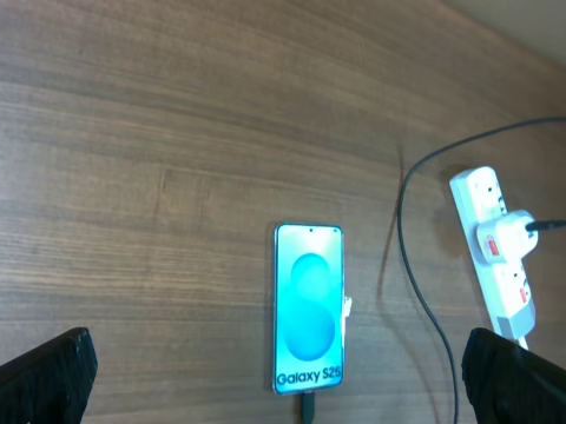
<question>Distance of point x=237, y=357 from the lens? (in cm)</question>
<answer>31.7 centimeters</answer>
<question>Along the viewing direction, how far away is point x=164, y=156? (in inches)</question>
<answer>12.1 inches</answer>
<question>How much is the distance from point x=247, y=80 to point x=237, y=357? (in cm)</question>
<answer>24.3 centimeters</answer>
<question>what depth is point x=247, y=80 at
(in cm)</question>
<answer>34.9 centimeters</answer>
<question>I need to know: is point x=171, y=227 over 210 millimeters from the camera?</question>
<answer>Yes</answer>
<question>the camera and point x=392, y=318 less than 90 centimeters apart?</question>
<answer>Yes</answer>
